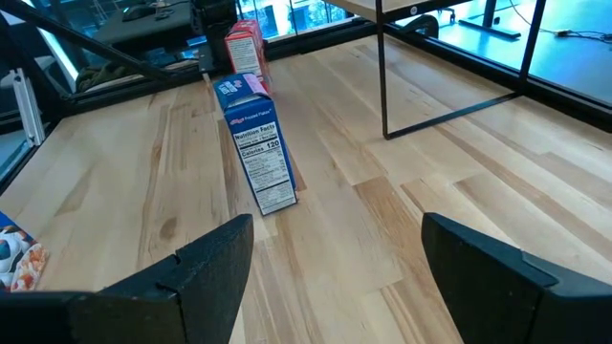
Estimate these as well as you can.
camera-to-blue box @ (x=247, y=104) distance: 9.8 in
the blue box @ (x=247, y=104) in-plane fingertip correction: 2.5 in left and 0.7 in up
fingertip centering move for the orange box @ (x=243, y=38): 4.3 in left and 3.1 in up
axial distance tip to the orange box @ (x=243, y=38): 14.8 in
